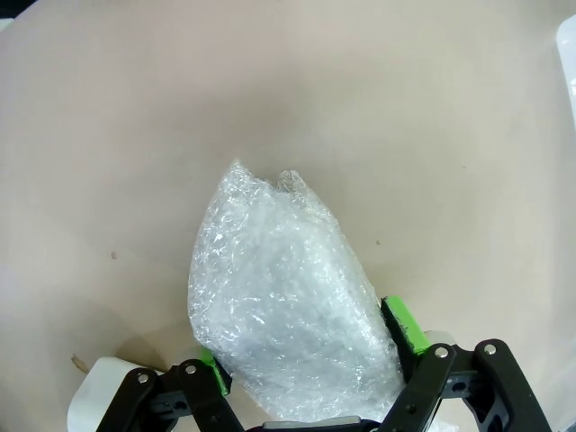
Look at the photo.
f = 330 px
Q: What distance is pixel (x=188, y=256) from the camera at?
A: Pixel (x=188, y=256) has a depth from the camera of 170 millimeters.
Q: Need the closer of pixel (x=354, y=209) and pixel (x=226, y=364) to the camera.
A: Of pixel (x=354, y=209) and pixel (x=226, y=364), nearest the camera position is pixel (x=226, y=364).
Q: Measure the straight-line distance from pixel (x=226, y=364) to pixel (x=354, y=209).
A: The estimated distance from pixel (x=354, y=209) to pixel (x=226, y=364) is 102 millimeters.
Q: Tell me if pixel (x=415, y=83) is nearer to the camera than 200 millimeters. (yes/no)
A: Yes
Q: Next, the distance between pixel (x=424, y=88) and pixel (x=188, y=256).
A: Pixel (x=424, y=88) and pixel (x=188, y=256) are 158 millimeters apart.
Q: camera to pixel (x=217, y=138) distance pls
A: The depth of pixel (x=217, y=138) is 158 millimeters.
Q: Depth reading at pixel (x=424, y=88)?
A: The distance from the camera to pixel (x=424, y=88) is 157 millimeters.
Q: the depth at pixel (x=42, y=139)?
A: In this image, the depth of pixel (x=42, y=139) is roughly 151 millimeters.
